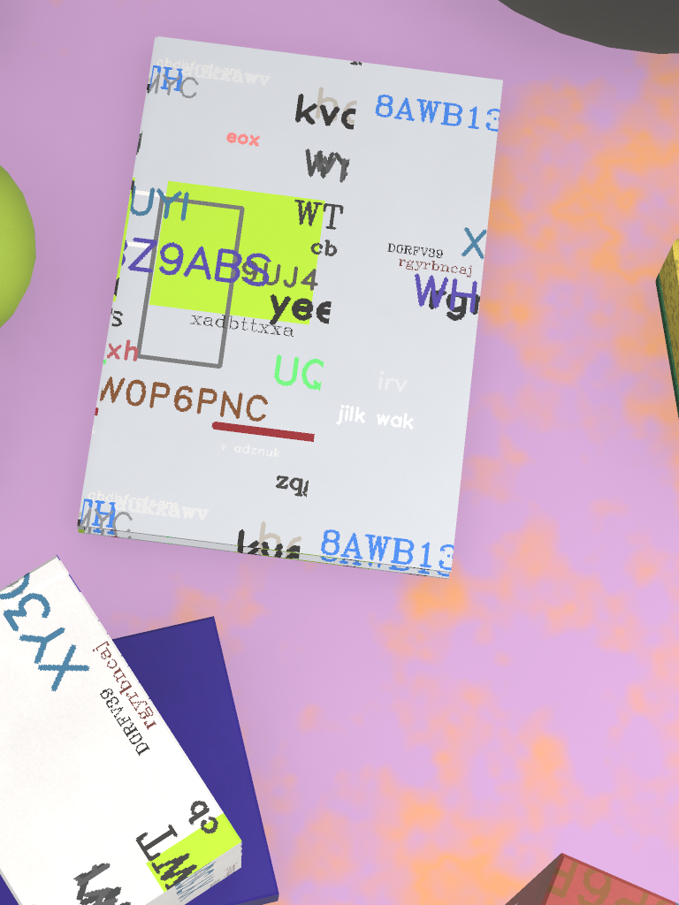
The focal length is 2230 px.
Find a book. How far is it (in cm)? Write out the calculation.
Position in the image: (295, 309)
Edge pixels: (263, 555), (326, 58)
Size in pixels = √((326 - 263)² + (555 - 58)²) = 501 px
Real size ≈ 17.2 cm
Depth = focal length · real size / size in pixels = 2230 · 17.2 / 501 = 76.6 cm
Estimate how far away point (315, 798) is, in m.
0.687
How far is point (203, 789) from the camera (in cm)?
60.6
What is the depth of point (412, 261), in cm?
73.2
